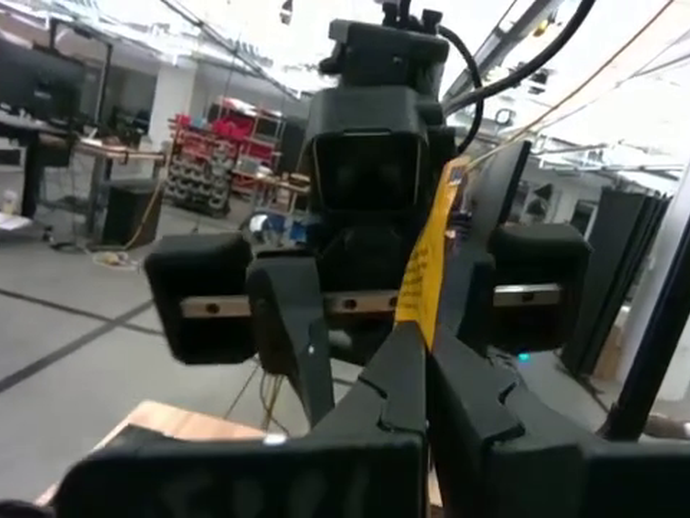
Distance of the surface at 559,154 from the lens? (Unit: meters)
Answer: It's about 4.81 meters away.
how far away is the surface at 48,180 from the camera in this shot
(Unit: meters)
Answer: Approximately 4.36 meters.
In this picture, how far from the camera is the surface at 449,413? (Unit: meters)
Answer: I'd estimate 0.08 meters.
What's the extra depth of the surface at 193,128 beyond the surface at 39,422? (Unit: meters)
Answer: It's 3.34 meters farther away.
